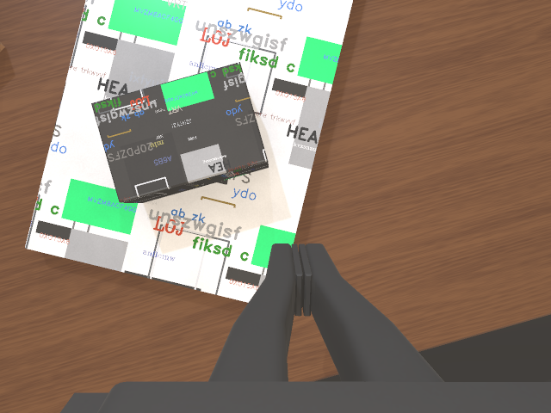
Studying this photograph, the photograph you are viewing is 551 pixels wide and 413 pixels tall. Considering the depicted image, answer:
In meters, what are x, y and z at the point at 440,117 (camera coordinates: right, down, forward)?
(0.100, -0.054, 0.205)

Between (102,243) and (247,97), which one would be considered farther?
(102,243)

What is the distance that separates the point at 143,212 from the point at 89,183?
0.114 ft

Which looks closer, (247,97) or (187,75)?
(247,97)

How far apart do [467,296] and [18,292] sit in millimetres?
271

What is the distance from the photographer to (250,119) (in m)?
0.161

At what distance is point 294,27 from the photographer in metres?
0.191

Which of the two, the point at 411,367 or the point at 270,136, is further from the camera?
the point at 270,136

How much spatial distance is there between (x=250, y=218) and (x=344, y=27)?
120mm

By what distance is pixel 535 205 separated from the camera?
0.675 ft

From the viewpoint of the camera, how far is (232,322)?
20.5 centimetres

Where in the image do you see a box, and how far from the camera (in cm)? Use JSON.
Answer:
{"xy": [180, 135], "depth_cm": 16.0}

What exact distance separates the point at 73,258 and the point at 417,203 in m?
0.203

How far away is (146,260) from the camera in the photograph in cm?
19.1

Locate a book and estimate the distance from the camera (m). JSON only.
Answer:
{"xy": [212, 217], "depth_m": 0.191}

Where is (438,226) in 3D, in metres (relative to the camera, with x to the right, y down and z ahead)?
(0.099, 0.012, 0.205)

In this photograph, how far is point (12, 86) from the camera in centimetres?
20.4

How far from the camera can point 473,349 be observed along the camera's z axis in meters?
0.385

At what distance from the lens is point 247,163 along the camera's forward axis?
0.527 ft
